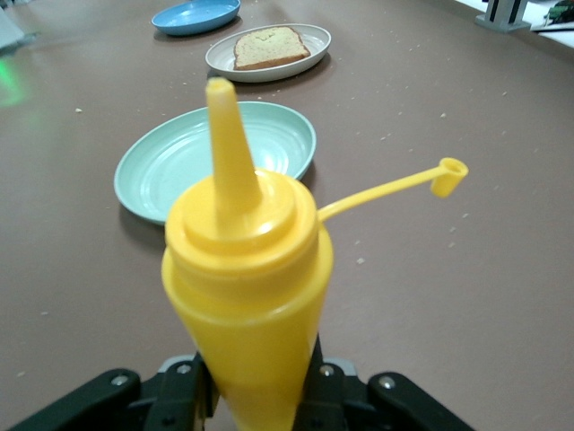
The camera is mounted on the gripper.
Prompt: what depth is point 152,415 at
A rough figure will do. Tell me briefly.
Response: Point 152,415 sits 9 cm from the camera.

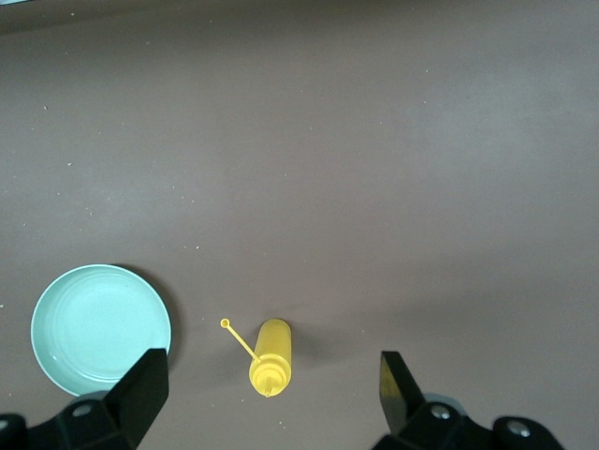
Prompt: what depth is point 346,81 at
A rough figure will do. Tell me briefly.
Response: Point 346,81 sits 53 cm from the camera.

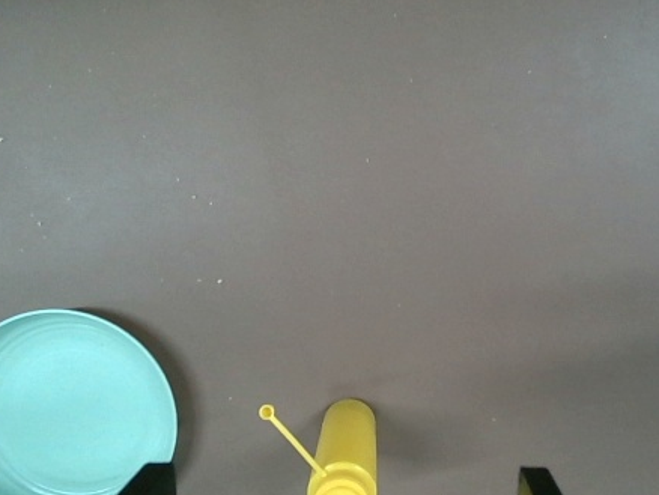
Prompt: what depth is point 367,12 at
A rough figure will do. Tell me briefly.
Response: Point 367,12 sits 51 cm from the camera.

